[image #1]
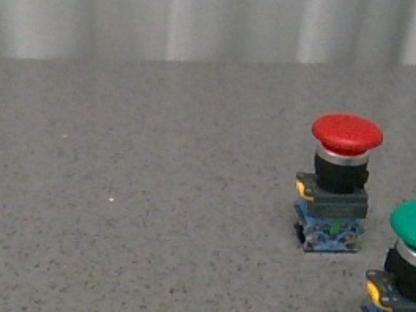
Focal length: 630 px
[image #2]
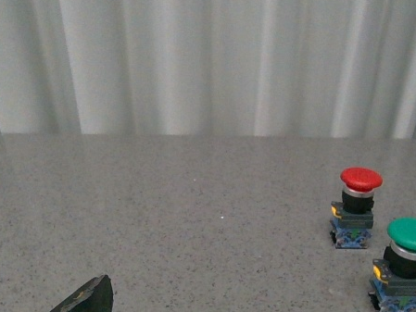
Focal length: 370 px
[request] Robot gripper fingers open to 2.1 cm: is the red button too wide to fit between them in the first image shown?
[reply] Yep
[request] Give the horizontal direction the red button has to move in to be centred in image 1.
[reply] left
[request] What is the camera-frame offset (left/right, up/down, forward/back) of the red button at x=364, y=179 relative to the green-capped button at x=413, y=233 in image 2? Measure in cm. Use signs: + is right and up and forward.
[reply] -0.7, 4.4, 7.6
